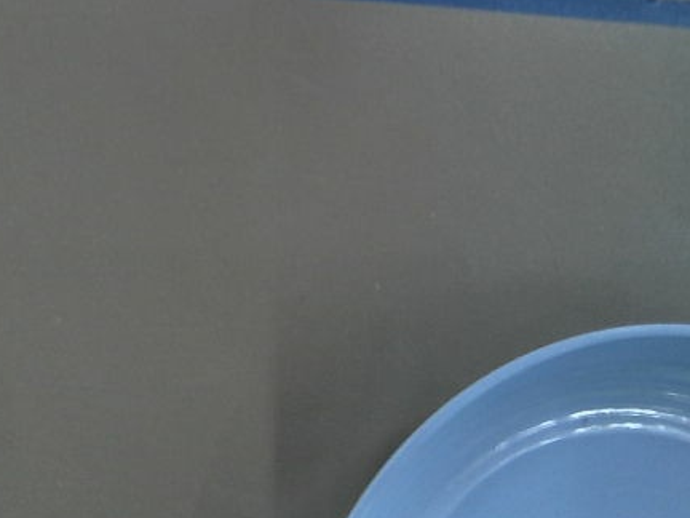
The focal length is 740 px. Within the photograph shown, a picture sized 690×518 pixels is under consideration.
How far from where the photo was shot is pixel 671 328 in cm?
19.5

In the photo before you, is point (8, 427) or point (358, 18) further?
point (358, 18)

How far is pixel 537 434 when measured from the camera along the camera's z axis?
208mm

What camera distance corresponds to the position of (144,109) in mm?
204

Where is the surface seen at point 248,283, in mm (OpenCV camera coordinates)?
(-27, 7, 204)

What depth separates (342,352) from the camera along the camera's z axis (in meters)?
0.207

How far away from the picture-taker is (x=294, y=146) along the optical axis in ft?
0.693

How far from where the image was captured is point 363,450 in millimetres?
205

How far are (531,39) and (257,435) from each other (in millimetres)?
143

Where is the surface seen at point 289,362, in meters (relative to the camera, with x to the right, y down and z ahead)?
(-0.015, 0.028, 0.204)

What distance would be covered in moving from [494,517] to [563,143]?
0.110m

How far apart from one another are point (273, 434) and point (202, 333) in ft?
0.109

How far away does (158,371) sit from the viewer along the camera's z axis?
19.7cm

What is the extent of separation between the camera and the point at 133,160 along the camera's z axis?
20.2 centimetres

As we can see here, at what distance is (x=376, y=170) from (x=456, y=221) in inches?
1.09

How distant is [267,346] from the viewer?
8.00 inches

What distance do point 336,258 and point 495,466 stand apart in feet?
0.232

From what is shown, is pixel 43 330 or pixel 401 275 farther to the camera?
pixel 401 275

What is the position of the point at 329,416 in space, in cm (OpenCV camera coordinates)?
(-0.4, 4.3, 20.4)

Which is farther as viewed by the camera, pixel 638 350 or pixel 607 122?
pixel 607 122
